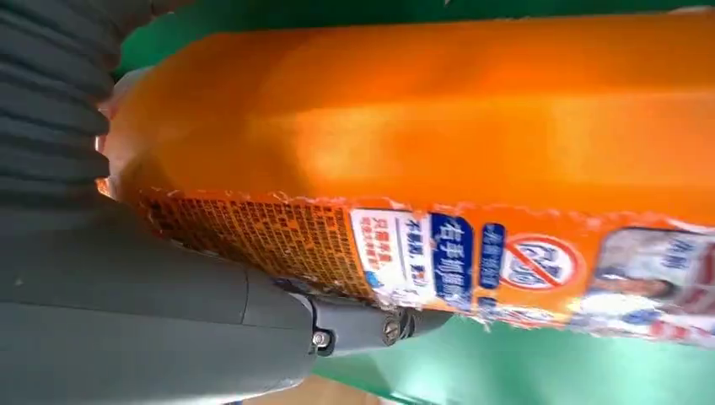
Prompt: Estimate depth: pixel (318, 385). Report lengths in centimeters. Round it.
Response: 64

